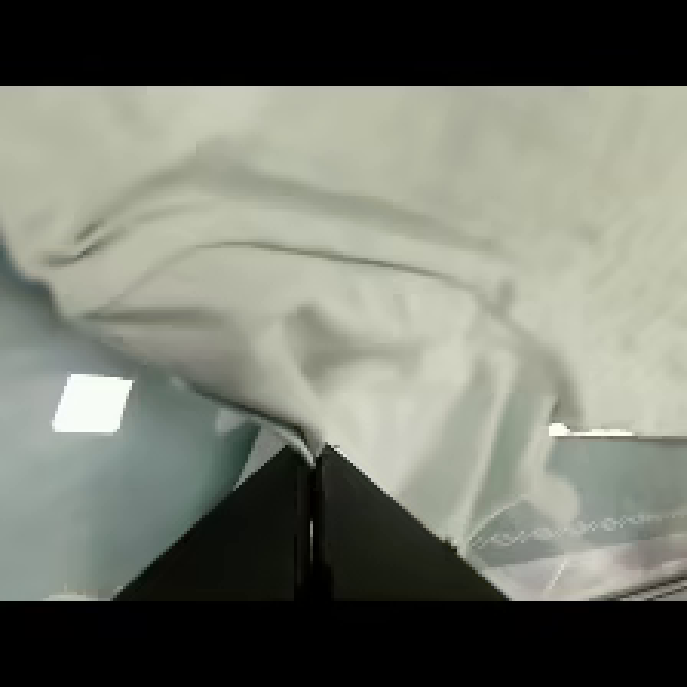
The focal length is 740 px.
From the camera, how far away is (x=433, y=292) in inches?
8.73

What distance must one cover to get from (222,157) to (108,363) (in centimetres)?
5.3

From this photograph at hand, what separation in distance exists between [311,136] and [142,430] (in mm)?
83

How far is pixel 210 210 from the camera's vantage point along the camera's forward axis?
16.4 centimetres

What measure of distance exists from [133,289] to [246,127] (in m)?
0.04

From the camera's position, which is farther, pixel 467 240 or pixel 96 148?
pixel 467 240

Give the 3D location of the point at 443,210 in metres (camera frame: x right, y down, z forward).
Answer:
(0.034, -0.041, 0.206)

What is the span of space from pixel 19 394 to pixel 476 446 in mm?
162

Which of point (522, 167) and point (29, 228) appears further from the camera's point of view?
point (522, 167)

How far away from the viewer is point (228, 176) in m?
0.16

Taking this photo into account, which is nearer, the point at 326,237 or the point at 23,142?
the point at 23,142

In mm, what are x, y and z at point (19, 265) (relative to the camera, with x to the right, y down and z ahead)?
(-58, -18, 143)

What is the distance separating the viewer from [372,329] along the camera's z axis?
211 millimetres

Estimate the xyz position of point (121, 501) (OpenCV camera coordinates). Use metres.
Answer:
(-0.052, 0.038, 0.193)

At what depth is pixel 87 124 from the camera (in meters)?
0.14

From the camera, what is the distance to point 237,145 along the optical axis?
15.9 cm

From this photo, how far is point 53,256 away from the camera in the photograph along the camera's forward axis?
14.6 cm

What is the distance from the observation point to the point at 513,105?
0.20 meters

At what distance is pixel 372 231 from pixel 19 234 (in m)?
0.09

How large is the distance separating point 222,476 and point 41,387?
0.06m

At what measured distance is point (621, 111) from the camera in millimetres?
228
